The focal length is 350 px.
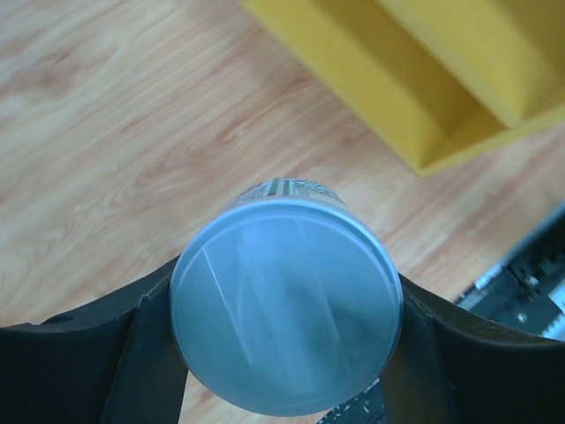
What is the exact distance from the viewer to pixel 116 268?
42.1 centimetres

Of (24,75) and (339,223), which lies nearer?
(339,223)

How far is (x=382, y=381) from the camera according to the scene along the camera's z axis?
111mm

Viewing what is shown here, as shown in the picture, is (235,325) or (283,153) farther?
(283,153)

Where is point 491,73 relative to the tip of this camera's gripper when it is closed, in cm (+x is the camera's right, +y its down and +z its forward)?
(17.3, -13.8, 14.0)

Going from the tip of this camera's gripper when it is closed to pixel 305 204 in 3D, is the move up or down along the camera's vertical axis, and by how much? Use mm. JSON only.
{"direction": "up", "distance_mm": 21}

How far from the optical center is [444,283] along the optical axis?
1.533 feet

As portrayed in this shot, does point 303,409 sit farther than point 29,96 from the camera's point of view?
No

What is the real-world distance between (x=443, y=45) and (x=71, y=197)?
0.437 meters

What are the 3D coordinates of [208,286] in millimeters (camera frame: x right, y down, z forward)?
(-22, 19, 94)

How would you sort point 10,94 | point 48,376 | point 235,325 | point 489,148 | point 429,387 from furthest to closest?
point 10,94 → point 489,148 → point 235,325 → point 429,387 → point 48,376

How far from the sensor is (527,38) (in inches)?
11.64

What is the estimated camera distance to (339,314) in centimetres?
9.5

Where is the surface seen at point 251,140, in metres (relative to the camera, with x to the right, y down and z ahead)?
(-0.049, -0.098, 0.454)

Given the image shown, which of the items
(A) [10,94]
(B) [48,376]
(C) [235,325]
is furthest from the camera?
(A) [10,94]

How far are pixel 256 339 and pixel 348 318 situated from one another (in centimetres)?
2.6

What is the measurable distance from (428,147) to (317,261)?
0.433m

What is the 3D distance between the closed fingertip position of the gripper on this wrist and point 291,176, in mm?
315

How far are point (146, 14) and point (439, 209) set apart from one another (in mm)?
476

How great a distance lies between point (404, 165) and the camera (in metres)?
0.476

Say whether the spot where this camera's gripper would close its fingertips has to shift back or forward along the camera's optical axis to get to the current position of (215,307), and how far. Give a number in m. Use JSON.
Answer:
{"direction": "back", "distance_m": 0.055}

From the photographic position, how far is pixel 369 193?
0.467 m

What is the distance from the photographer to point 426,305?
0.090m

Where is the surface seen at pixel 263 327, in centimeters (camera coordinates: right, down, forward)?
(-0.7, 3.1, 9.5)

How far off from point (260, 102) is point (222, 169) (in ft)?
0.339

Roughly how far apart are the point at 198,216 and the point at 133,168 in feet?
0.334

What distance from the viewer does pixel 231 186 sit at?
1.465 ft
